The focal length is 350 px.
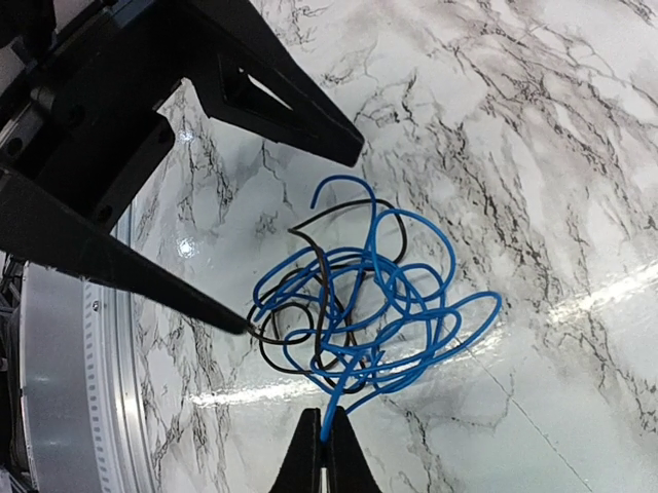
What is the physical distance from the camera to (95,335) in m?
0.29

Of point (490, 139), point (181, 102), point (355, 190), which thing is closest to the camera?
point (490, 139)

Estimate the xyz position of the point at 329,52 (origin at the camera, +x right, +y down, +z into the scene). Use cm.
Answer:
(0.6, -11.9, 20.1)

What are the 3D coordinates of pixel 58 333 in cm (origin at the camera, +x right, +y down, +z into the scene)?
(-34.4, 11.8, 36.7)

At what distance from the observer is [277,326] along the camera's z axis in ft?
0.57

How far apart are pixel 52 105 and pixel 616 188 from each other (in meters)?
0.19

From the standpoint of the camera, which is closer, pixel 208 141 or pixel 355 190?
pixel 355 190

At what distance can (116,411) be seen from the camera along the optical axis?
0.811ft

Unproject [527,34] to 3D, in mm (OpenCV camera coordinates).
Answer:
(102, -103, 133)

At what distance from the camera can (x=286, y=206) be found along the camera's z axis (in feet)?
0.62

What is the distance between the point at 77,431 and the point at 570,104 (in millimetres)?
496

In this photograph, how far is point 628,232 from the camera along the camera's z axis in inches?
3.82

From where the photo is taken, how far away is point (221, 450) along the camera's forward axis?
175 mm

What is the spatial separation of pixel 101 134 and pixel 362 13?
0.572ft

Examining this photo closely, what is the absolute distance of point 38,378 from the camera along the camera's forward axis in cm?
40.2

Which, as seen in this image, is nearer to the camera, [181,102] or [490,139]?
[490,139]

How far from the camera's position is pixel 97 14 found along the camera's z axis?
8.1 centimetres

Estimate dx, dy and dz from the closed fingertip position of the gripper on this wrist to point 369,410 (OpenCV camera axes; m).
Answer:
(0.020, 0.019, 0.044)

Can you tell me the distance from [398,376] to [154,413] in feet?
0.60

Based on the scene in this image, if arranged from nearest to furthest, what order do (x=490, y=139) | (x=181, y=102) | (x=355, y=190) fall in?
(x=490, y=139) → (x=355, y=190) → (x=181, y=102)

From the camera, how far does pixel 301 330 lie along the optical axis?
0.16 metres

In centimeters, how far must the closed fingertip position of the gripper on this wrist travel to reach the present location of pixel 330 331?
6.0

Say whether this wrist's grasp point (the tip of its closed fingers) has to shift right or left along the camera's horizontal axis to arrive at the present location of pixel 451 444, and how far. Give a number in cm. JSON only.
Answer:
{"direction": "right", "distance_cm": 5.0}

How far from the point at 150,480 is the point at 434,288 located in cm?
24.8

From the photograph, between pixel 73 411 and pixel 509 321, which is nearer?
pixel 509 321

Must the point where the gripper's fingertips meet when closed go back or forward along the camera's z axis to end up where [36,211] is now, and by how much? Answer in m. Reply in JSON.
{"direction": "back", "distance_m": 0.028}

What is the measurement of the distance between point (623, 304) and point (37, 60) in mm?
212
